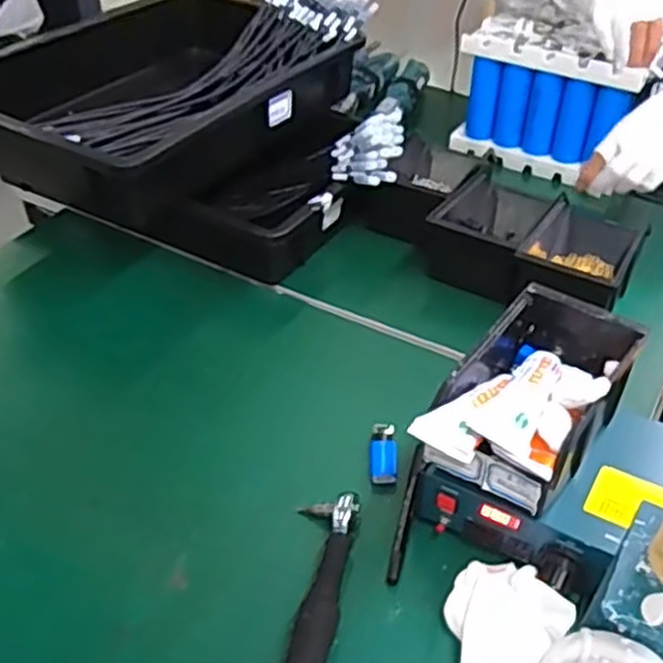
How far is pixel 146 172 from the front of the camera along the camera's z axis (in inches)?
30.31

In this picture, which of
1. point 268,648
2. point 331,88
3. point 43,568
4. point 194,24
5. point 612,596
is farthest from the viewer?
point 194,24

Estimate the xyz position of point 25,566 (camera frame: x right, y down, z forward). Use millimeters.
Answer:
(-226, 176, 572)

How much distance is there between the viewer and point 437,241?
887mm

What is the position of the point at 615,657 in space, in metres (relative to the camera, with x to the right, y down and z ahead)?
(0.164, 0.188, 0.416)

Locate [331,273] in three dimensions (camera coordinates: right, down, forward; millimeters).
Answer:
(1, -63, 893)

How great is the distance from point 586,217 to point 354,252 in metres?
0.282

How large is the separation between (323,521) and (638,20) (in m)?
0.716

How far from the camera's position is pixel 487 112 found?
42.85 inches

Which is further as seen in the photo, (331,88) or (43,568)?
(331,88)

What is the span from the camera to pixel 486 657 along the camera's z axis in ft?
1.597

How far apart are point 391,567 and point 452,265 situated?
407 millimetres

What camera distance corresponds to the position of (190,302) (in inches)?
33.52

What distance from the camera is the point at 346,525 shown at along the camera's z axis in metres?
0.582

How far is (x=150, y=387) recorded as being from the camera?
75.2cm

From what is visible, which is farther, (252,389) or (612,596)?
(252,389)

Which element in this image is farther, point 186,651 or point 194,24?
point 194,24

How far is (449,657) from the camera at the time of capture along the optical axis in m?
0.514

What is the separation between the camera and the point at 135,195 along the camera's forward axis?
0.783m

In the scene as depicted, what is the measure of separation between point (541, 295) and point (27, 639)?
460mm

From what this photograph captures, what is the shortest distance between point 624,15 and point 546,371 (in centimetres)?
56.5

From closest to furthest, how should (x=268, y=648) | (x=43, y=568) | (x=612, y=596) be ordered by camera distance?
(x=612, y=596), (x=268, y=648), (x=43, y=568)

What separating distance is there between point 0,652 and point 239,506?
19.8cm
